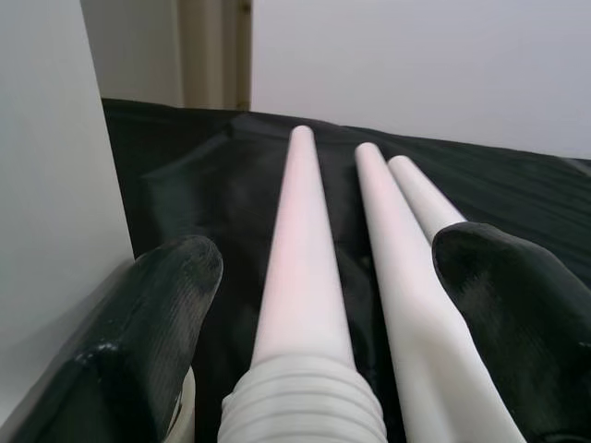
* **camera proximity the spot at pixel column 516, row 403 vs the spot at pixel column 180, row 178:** spot at pixel column 516, row 403
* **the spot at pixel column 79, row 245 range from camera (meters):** 0.074
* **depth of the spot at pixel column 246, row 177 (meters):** 0.352
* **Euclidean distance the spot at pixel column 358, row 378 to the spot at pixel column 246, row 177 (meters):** 0.267
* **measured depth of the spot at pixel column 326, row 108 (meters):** 0.539
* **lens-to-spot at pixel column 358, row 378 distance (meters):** 0.107
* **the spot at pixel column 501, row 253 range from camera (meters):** 0.073
